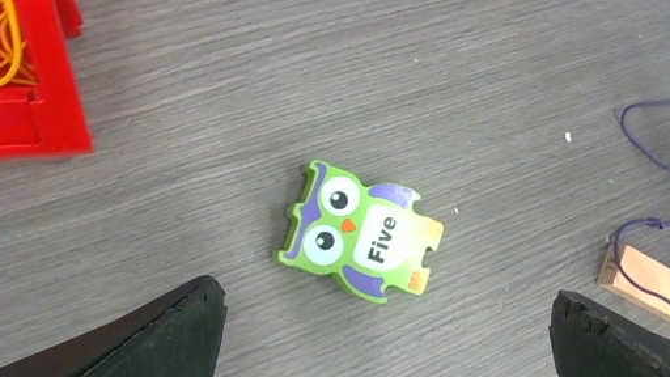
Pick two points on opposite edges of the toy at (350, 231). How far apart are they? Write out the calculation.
True span ≈ 6.4 cm
Edges: (289, 212), (422, 255)
Span in the image = √((422 - 289)² + (255 - 212)²) = 140 px
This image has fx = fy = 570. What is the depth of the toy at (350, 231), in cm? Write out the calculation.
Depth = focal length × true span / span in the image = 570 × 6.4 / 140 = 26.1 cm
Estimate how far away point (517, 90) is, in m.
0.303
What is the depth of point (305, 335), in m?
0.261
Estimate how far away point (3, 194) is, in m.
0.223
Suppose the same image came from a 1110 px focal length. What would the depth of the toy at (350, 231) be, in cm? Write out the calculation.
Depth = focal length × true span / span in the image = 1110 × 6.4 / 140 = 50.7 cm
